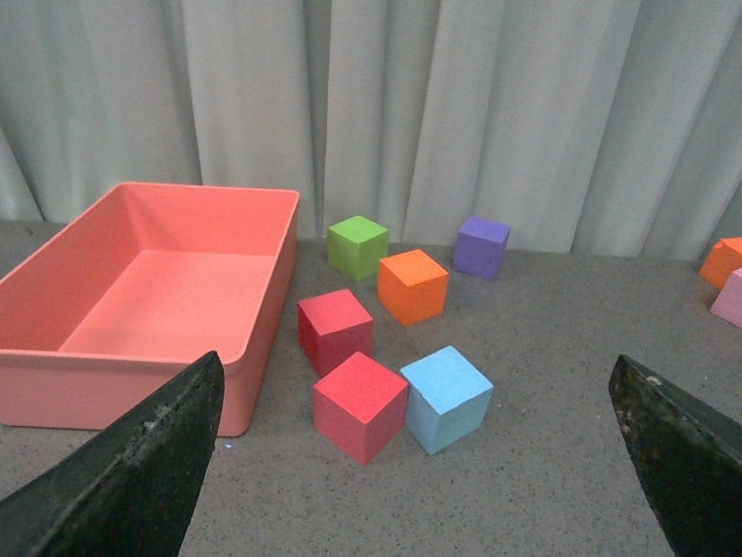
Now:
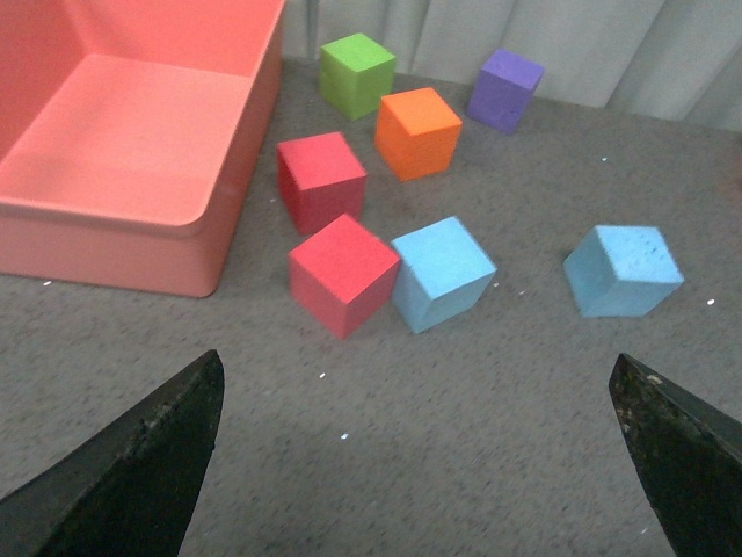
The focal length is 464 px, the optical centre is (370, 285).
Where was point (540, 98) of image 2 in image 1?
[513, 250]
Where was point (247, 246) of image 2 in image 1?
[274, 390]
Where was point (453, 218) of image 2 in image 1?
[451, 347]
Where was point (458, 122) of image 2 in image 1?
[445, 273]
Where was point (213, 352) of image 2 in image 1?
on the gripper
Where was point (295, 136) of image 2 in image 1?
[311, 296]
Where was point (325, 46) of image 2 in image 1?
[331, 227]
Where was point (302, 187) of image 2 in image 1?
[320, 333]
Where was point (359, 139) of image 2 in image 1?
[365, 296]
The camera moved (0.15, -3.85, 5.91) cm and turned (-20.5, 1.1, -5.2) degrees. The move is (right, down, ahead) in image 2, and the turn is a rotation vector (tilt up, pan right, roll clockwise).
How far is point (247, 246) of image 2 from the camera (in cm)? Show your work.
Same point in image 1: (274, 390)
Lens distortion: small
With the camera's turn undone = (274, 390) rotated by (20.5, -1.1, 5.2) degrees = (264, 213)
Shift in y = 213 - 246 = -33 px
Pixels from centre = 213 - 285 = -72 px
Depth = (focal length * move down - pixels from centre * move ahead) / shift = (464 * (-3.85) - (-72) * 5.91) / (-33) = (-1786.4 - (-425.52)) / (-33) = -1360.88 / (-33) = 41.2 cm
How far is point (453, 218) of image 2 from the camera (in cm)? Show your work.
Same point in image 1: (451, 347)
Lens distortion: small
With the camera's turn undone = (451, 347) rotated by (20.5, -1.1, 5.2) degrees = (444, 186)
Shift in y = 186 - 218 = -32 px
Pixels from centre = 186 - 285 = -99 px
Depth = (focal length * move down - pixels from centre * move ahead) / shift = (464 * (-3.85) - (-99) * 5.91) / (-32) = (-1786.4 - (-585.09)) / (-32) = -1201.31 / (-32) = 37.5 cm
